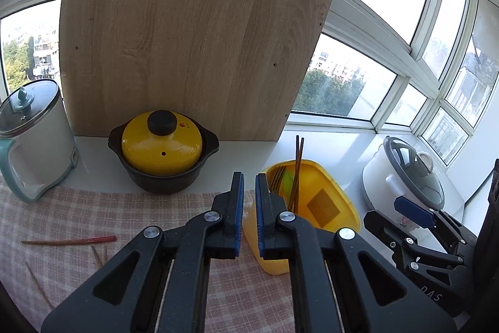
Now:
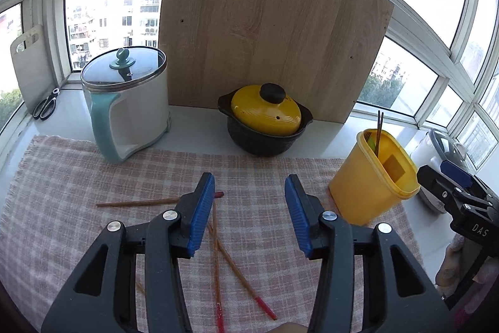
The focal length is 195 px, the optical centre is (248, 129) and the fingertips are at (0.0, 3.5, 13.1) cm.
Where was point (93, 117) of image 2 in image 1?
[0, 162]
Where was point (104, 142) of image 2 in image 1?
[12, 186]
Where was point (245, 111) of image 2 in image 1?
[131, 149]
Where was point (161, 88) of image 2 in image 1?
[58, 126]
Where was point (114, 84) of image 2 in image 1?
[13, 129]
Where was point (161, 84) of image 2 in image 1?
[56, 121]
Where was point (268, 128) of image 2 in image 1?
[155, 166]
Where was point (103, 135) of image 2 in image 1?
[9, 179]
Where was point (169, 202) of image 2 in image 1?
[71, 243]
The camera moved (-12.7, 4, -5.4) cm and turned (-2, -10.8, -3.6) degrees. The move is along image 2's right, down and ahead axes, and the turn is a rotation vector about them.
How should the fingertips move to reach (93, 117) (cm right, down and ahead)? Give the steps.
Same point in image 1: (0, 162)
Lens distortion: too large to triangulate
Depth ≈ 20.6 cm
Right of the camera ≈ -21.4 cm
Down from the camera ≈ -1.8 cm
Offset = (right, down, depth) − fingertips = (-21.4, -1.8, 20.6) − (0.0, 3.5, 13.1) = (-21.4, -5.3, 7.5) cm
If I closed now, would that point be between the fingertips? no
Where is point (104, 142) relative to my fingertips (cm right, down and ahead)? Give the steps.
Same point in image 1: (12, 186)
Lens distortion: too large to triangulate
Depth ≈ 22.6 cm
Right of the camera ≈ -20.9 cm
Down from the camera ≈ 1.9 cm
Offset = (right, down, depth) − fingertips = (-20.9, 1.9, 22.6) − (0.0, 3.5, 13.1) = (-20.9, -1.6, 9.5) cm
If I closed now, would that point be between the fingertips? no
